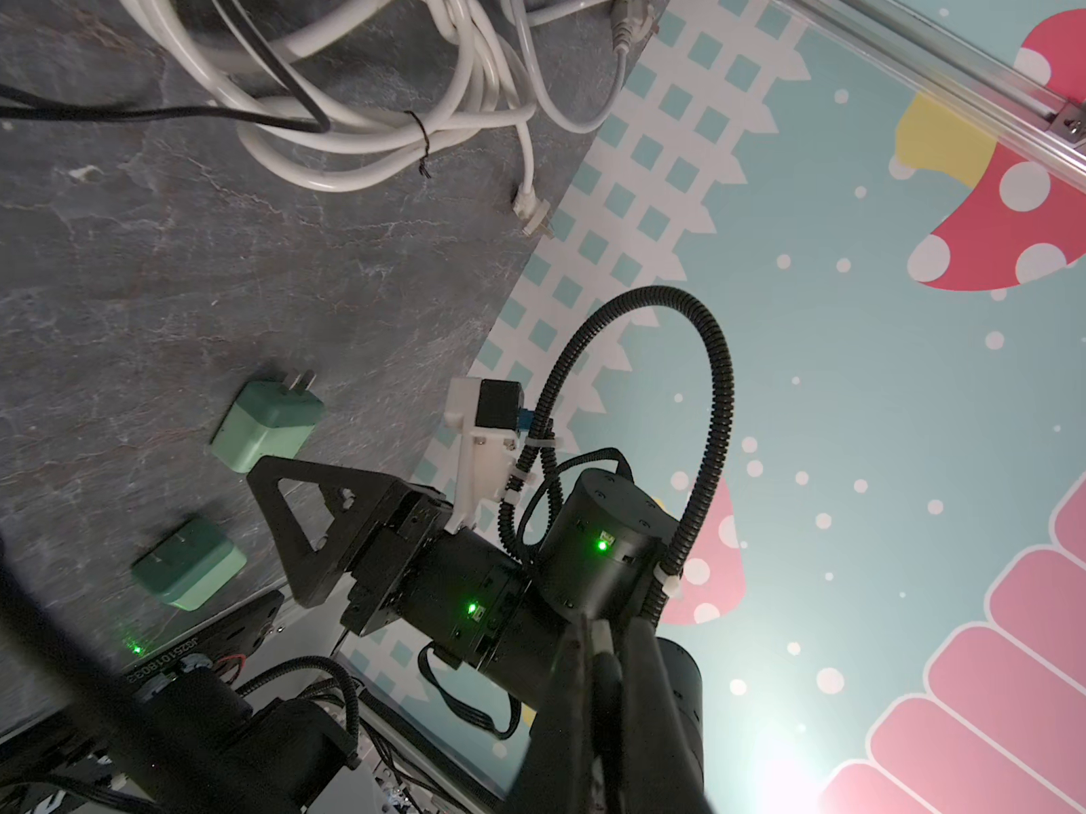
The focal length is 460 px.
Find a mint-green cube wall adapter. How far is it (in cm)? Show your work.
Pixel: (184, 569)
Edge pixels: (164, 540), (214, 593)
Size in pixels = sqrt((214 - 164)^2 + (593 - 540)^2) = 73 px
Physical size ≈ 4.4 cm
Depth = focal length * physical size / size in pixels = 460 * 4.4 / 73 = 27.7 cm
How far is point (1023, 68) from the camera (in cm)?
44.0
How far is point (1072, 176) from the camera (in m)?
0.464
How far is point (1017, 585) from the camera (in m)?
0.501
